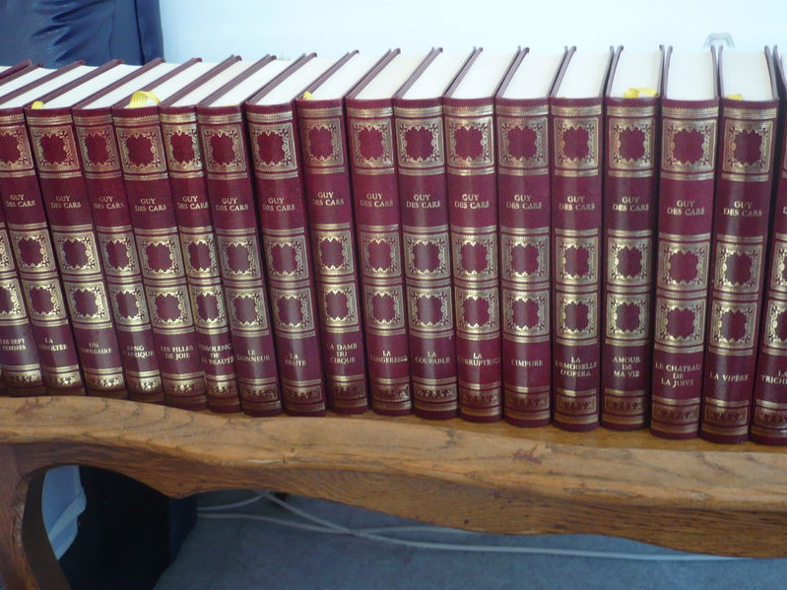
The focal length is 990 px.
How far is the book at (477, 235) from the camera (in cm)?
64.5
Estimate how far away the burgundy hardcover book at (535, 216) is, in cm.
62.6
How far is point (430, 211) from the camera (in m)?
0.627
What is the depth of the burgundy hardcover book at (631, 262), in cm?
63.0
